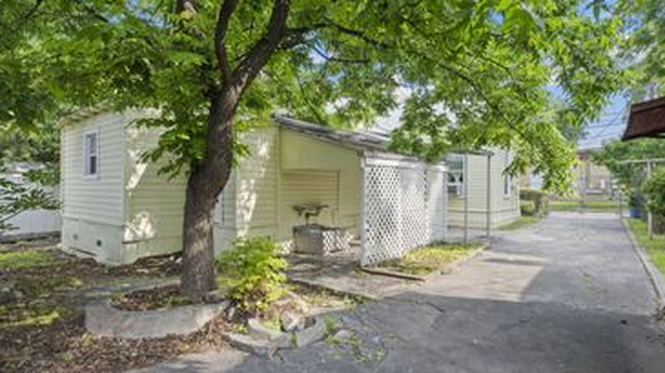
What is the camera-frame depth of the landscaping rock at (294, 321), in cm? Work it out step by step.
Edge pixels: (279, 320), (305, 320)
True span across the line of sight ≈ 31.9 cm
Span in pixels = 305 - 279 = 26 px
Focal length ≈ 420 px
Distance from the camera = focal length * true span / span in pixels = 420 * 31.9 / 26 = 515.3 cm
